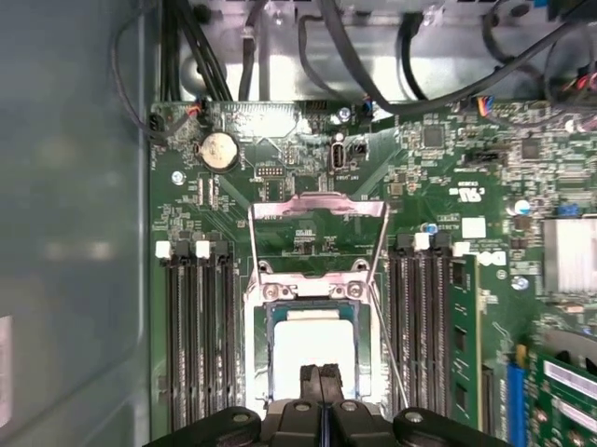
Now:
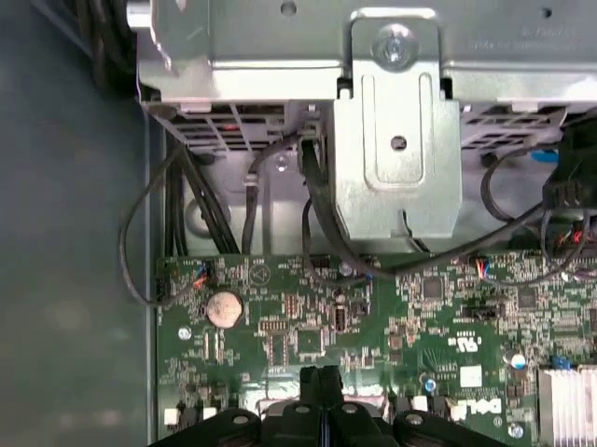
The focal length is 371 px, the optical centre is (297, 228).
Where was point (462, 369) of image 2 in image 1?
[464, 220]
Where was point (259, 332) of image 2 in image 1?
[255, 178]
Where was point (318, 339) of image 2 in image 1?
[316, 185]
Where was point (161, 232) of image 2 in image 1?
[156, 83]
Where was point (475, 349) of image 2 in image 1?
[477, 200]
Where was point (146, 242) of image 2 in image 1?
[140, 80]
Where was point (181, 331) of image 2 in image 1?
[175, 174]
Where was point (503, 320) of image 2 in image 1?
[506, 171]
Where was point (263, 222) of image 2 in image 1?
[260, 77]
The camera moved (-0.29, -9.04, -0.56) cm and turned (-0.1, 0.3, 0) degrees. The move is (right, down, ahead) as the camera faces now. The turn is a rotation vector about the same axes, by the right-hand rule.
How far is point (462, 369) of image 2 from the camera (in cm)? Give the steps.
In image 1: (464, 220)
Lens distortion: small
Without the rotation = (464, 220) rotated by (0.1, -0.3, 0) degrees = (462, 219)
Shift in y = 219 − 369 = -150 px
Pixels from centre = 219 − 228 = -9 px
Depth = (focal length × move down − pixels from centre × move ahead) ÷ shift = (371 × (-9.04) − (-9) × (-0.56)) ÷ (-150) = (-3353.84 − 5.04) ÷ (-150) = -3358.88 ÷ (-150) = 22.4 cm
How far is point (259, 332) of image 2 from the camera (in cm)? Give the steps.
In image 1: (255, 178)
Lens distortion: small
Without the rotation = (255, 178) rotated by (0.1, -0.3, 0) degrees = (253, 177)
Shift in y = 177 − 332 = -155 px
Pixels from centre = 177 − 228 = -51 px
Depth = (focal length × move down − pixels from centre × move ahead) ÷ shift = (371 × (-9.04) − (-51) × (-0.56)) ÷ (-155) = (-3353.84 − 28.56) ÷ (-155) = -3382.4 ÷ (-155) = 21.8 cm
